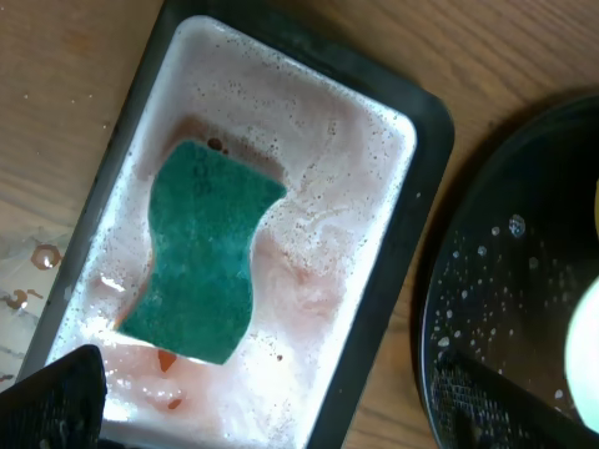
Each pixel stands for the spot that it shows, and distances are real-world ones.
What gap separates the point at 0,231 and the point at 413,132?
0.871ft

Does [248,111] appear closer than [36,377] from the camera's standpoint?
No

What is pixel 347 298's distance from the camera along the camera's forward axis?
11.10 inches

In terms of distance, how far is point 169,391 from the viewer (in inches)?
9.76

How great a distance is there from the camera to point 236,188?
0.230 metres

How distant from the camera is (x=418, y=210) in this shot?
11.52 inches

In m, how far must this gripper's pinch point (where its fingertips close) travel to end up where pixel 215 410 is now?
0.192

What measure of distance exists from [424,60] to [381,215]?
4.48 inches

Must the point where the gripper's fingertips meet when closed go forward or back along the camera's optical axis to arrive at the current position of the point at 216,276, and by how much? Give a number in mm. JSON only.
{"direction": "forward", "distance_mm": 136}

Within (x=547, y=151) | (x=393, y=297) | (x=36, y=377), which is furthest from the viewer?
(x=547, y=151)

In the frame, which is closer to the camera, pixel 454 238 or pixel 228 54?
pixel 228 54

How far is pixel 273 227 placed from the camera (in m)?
0.260

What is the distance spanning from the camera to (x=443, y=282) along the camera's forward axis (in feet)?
1.009

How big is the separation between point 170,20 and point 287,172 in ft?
0.369

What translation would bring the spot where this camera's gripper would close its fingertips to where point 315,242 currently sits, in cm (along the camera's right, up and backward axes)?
(1.8, 2.2, -17.5)

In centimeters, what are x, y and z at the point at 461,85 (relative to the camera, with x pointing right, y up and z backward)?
(11.7, 10.1, -30.2)

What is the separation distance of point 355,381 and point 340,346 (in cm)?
3.0

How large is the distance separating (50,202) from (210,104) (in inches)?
4.29

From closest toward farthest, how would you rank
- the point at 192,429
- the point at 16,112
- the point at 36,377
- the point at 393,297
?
the point at 36,377 → the point at 16,112 → the point at 192,429 → the point at 393,297

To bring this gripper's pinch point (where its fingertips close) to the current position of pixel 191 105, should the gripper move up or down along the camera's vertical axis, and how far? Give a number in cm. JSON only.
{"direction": "up", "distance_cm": 10.5}

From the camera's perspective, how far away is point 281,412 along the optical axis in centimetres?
27.4

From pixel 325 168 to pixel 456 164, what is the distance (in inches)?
4.18

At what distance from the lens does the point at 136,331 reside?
22.6cm

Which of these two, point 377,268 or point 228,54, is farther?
point 377,268

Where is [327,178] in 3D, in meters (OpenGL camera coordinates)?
(0.018, 0.030, -0.269)

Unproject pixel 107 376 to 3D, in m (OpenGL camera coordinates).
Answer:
(-0.116, -0.091, -0.235)

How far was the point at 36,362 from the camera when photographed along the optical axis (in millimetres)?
224
